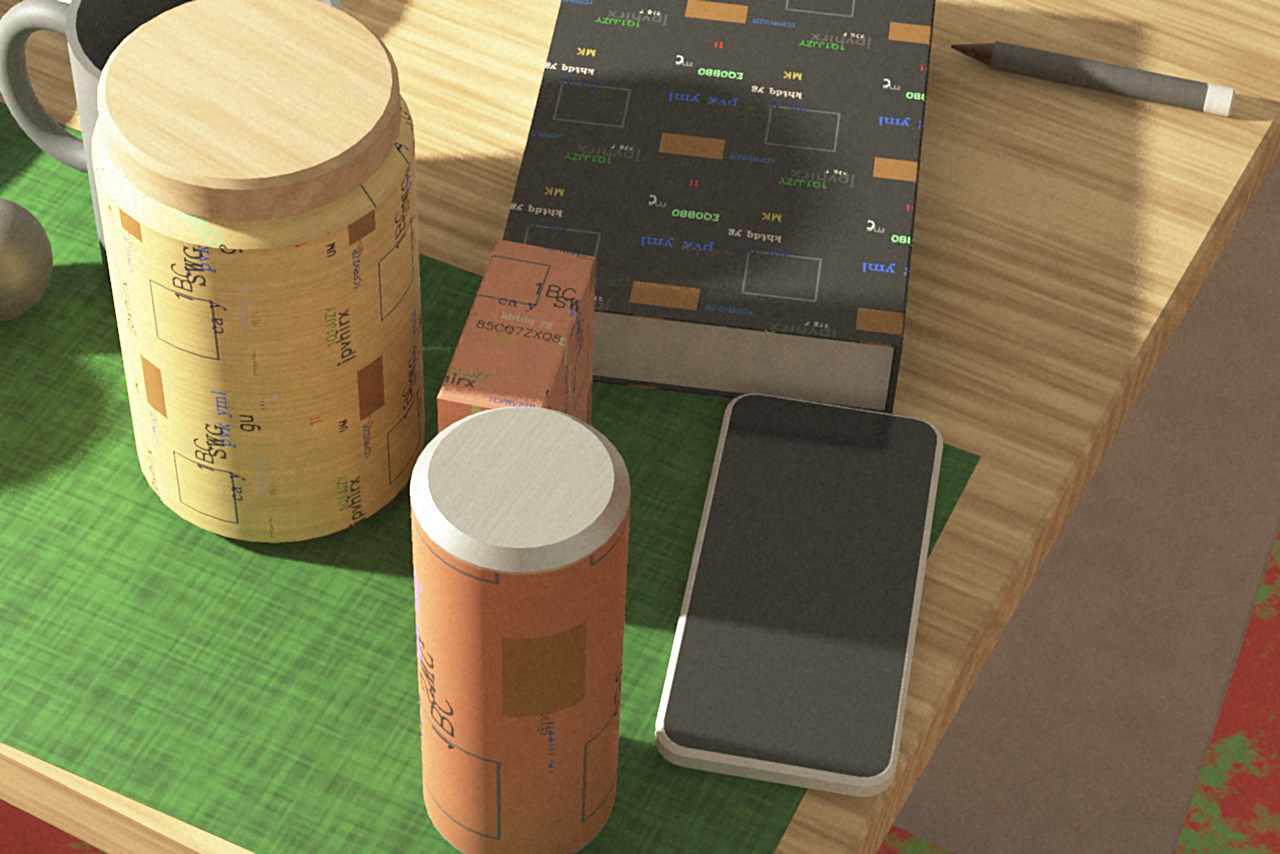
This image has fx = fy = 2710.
Input: Find the distance between the jar near [264, 264] and the camera. Roughly is fine.
Output: 72 cm, roughly.
Input: Which lies at a shorter distance from the camera: the pen near [1102, 76] or the point at [613, 723]?
Output: Should be the point at [613, 723].
Input: Check whether the distance from the camera to the can near [520, 628] is below 130 cm. (Y/N)
Output: Y.
Input: Okay, the point at [977, 839] versus the book near [735, 189]: which one's closer to the camera?
Output: The closer one is the book near [735, 189].
Input: quick q: the point at [933, 498] under 190 cm from the cam? (Y/N)
Output: Y.
